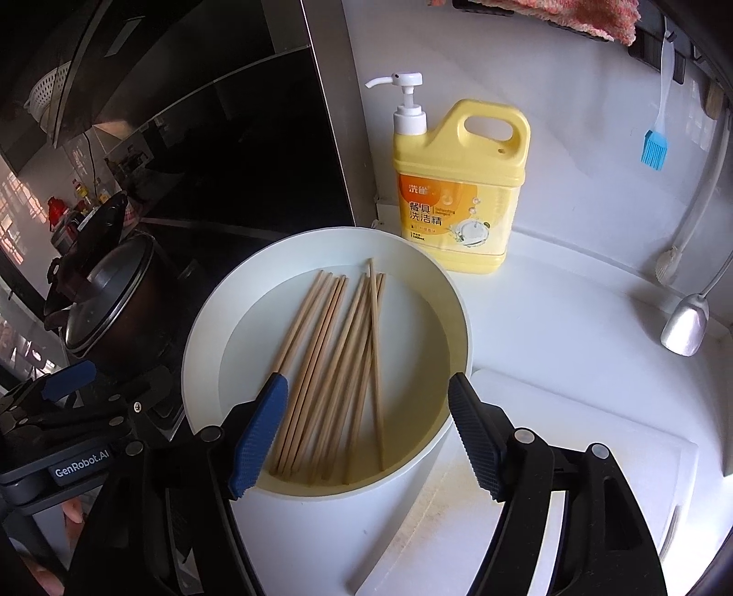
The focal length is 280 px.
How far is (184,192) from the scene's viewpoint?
47.9 cm

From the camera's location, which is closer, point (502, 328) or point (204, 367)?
point (204, 367)

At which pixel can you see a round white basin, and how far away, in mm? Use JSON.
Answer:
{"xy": [202, 349], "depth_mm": 278}

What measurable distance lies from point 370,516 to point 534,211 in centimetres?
40.5

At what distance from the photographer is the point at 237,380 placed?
0.290 meters

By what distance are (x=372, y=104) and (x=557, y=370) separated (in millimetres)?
391

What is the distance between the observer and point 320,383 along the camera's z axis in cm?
27.6

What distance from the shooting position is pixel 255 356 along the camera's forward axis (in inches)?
12.01

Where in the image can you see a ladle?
(685, 330)

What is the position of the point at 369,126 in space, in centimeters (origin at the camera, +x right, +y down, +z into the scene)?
(0.2, -24.9, 31.8)

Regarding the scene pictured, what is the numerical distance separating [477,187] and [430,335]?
16.0 centimetres

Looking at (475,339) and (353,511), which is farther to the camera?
(475,339)

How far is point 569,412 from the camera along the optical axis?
0.738 feet

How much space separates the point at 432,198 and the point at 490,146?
0.282 ft

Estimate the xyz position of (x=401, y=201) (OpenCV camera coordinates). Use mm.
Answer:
(37, -126, 301)

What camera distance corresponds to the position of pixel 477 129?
24.4 cm

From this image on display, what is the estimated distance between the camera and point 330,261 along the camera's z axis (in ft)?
1.168

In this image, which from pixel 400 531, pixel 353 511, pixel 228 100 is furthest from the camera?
pixel 228 100

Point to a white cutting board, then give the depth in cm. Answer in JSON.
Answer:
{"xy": [466, 497], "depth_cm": 20.4}

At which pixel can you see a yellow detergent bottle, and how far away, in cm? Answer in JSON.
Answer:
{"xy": [458, 184], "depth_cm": 24.8}

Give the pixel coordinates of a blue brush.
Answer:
[654, 149]

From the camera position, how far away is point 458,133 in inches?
8.54
